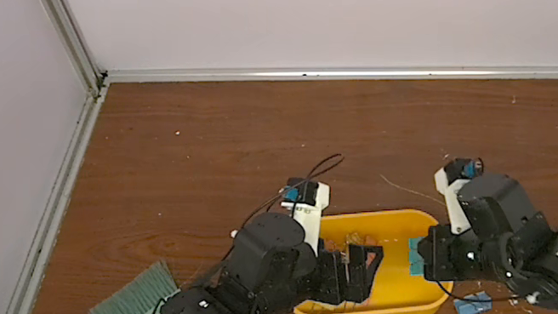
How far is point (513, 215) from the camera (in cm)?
61.9
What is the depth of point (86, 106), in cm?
126.7
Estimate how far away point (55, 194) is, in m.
1.128
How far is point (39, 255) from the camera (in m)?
1.042
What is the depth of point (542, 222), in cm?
63.5
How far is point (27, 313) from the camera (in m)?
0.947
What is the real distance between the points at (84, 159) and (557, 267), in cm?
87.1
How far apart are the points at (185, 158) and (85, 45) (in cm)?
32.9
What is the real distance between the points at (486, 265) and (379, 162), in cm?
45.3
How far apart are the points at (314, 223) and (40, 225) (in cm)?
61.9
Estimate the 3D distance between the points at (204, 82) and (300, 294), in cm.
66.6
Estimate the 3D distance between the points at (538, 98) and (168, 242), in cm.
73.3
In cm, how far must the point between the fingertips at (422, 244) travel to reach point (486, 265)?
16.3
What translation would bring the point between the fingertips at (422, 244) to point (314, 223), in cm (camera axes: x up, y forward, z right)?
4.4, -10.0, -14.0
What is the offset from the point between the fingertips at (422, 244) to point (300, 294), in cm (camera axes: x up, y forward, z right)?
-3.0, -13.6, -15.3
